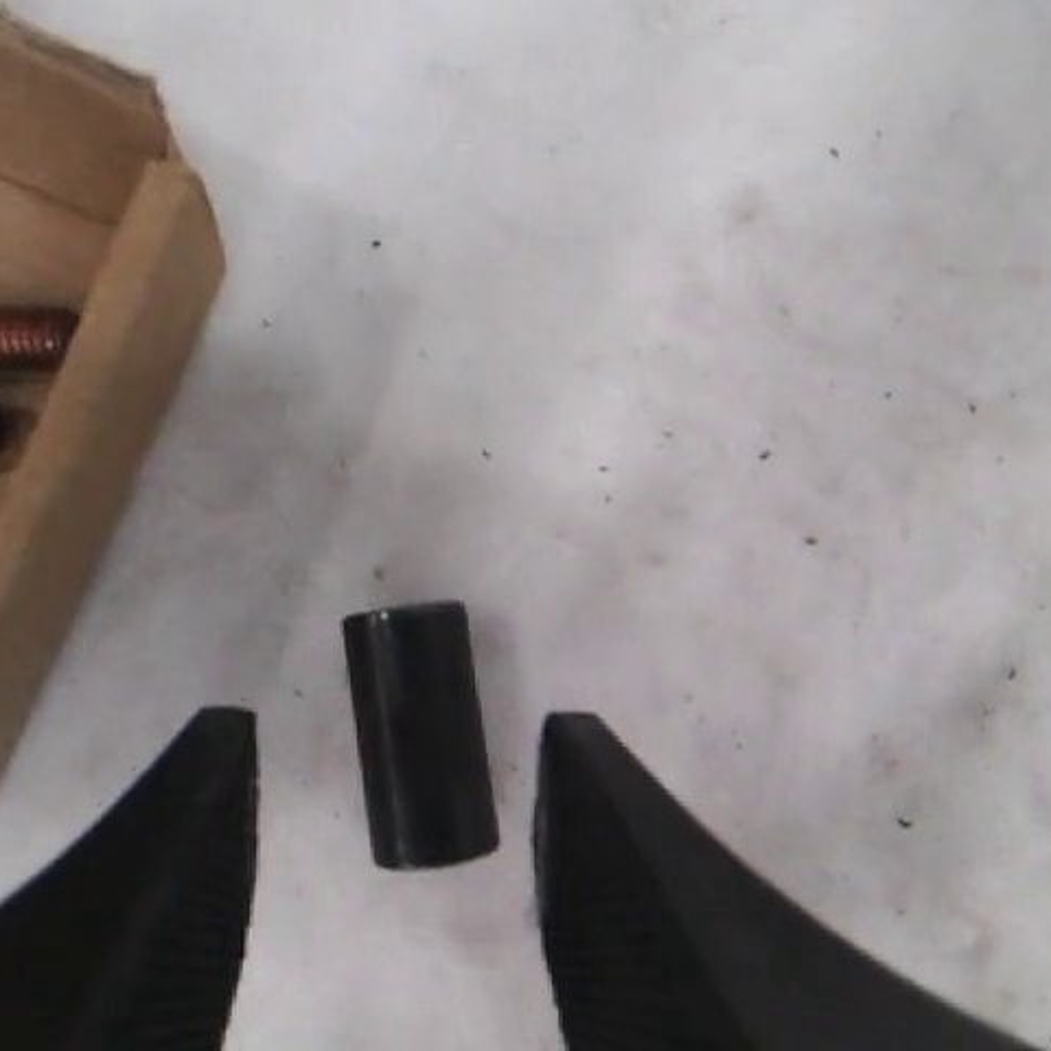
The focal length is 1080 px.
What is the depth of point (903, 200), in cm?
16.7
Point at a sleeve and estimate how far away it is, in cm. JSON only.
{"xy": [419, 732], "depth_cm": 14.5}
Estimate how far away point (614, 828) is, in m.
0.090
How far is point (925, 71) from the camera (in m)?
0.169
